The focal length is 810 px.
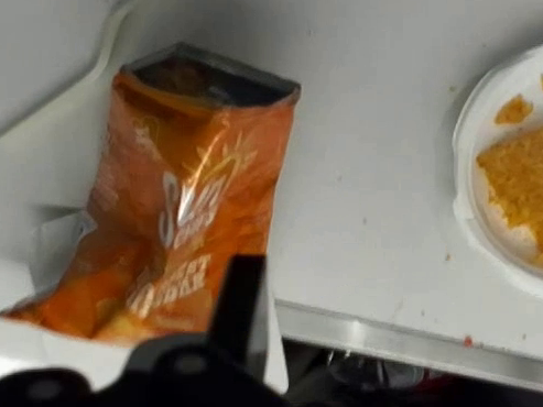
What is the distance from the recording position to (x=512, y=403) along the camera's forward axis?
468 mm

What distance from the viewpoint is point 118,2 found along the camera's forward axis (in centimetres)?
41.2

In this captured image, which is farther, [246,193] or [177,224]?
[246,193]

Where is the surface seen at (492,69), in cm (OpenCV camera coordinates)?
(12.2, -7.4, 43.5)

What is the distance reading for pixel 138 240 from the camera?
378 mm

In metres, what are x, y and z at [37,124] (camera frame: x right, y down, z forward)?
(-0.117, -0.040, 0.417)

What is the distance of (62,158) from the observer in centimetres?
42.1

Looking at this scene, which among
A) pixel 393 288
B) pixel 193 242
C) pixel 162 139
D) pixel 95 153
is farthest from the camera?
pixel 393 288

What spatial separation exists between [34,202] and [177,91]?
0.409 feet

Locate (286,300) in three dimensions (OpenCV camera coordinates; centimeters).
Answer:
(0.9, 5.4, 44.5)

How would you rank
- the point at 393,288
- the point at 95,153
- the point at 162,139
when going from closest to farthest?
the point at 162,139 < the point at 95,153 < the point at 393,288

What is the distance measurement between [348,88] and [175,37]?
0.094 m

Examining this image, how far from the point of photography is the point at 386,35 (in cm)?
43.1

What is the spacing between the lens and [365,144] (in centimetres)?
43.7

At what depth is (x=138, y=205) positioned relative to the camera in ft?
1.238

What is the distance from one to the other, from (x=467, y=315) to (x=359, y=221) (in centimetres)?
8.5

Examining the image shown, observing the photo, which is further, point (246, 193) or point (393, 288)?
point (393, 288)

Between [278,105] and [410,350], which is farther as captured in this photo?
[410,350]

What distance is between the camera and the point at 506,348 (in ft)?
1.518

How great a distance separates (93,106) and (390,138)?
0.516 ft

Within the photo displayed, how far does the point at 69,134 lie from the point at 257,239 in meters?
0.110

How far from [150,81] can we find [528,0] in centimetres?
22.3

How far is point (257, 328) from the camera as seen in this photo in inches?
5.27
